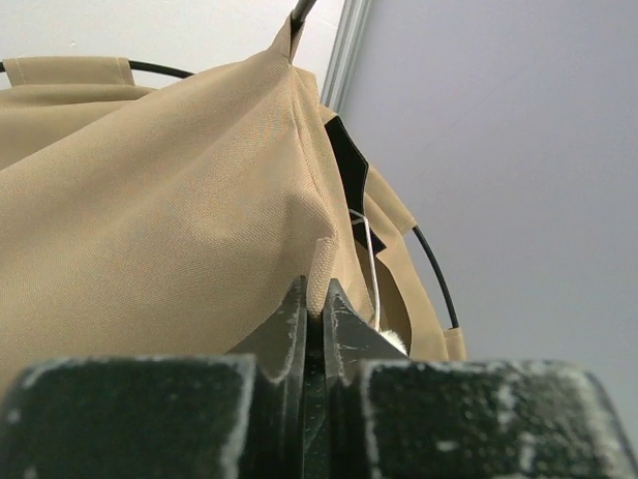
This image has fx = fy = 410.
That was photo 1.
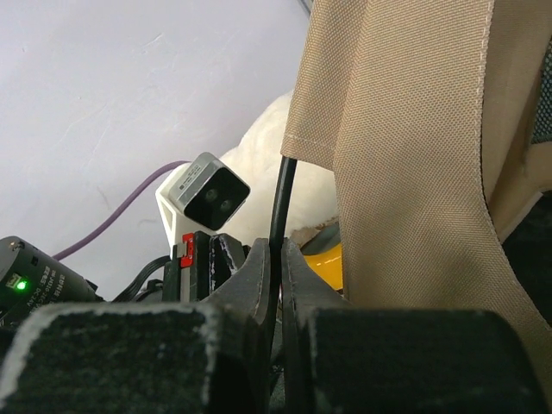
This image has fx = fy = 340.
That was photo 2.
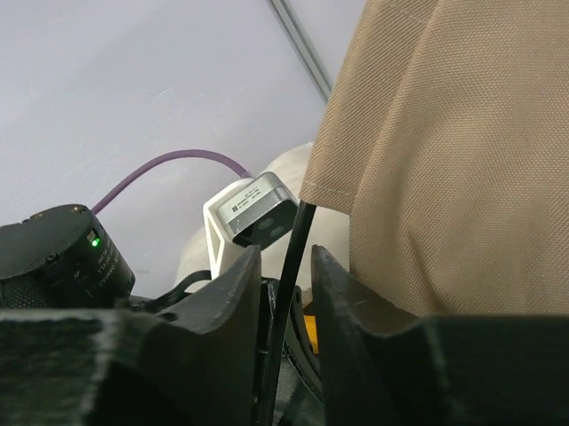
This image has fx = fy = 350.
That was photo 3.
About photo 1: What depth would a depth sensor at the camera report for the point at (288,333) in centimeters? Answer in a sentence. Its depth is about 9.3 cm.
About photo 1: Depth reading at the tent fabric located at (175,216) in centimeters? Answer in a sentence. The tent fabric located at (175,216) sits about 16.9 cm away.
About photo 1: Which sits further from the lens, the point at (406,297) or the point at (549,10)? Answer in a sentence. The point at (549,10) is further away.
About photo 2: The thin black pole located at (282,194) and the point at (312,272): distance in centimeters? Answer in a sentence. I get 3.7 cm.
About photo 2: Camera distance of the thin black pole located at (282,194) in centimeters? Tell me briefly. Roughly 12.8 cm.
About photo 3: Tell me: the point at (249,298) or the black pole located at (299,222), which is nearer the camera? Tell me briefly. Looks like the point at (249,298).
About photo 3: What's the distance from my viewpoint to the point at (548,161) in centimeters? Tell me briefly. 11.5 cm.
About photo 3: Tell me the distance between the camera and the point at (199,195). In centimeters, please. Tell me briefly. Maybe 72.5 cm.
